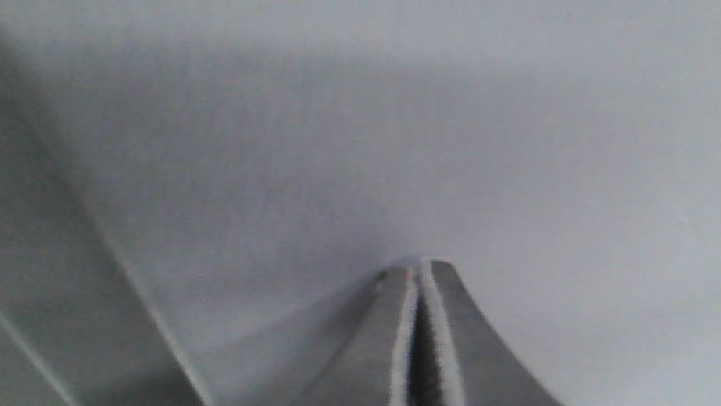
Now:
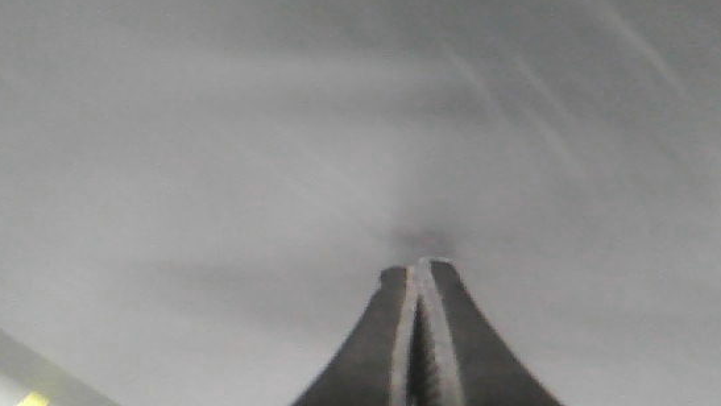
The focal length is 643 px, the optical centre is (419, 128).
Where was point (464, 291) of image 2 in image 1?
on the gripper
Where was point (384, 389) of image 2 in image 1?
on the gripper
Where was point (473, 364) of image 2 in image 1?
on the gripper
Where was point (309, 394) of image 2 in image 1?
on the gripper
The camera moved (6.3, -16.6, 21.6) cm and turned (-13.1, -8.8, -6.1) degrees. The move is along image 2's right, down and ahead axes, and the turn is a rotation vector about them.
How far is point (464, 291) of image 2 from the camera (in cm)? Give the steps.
In image 1: it moves with the camera, so can't triangulate
Depth ≈ 10.1 cm
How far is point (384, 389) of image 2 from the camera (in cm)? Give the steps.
In image 1: it moves with the camera, so can't triangulate
Depth ≈ 7.5 cm
